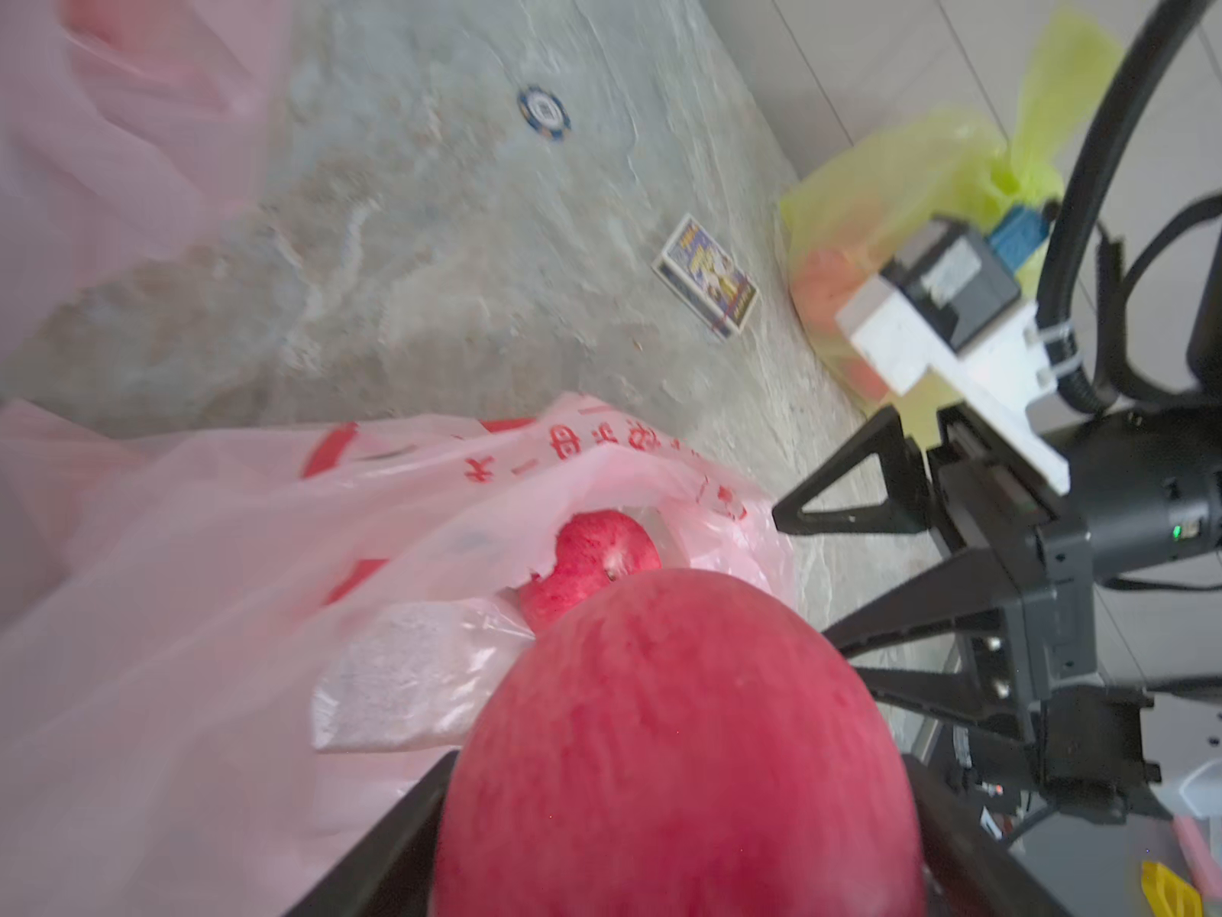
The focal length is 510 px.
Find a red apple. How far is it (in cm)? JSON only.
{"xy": [679, 772], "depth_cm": 6.4}
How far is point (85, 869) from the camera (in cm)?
17.8
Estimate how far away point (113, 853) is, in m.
0.182
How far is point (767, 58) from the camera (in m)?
0.572
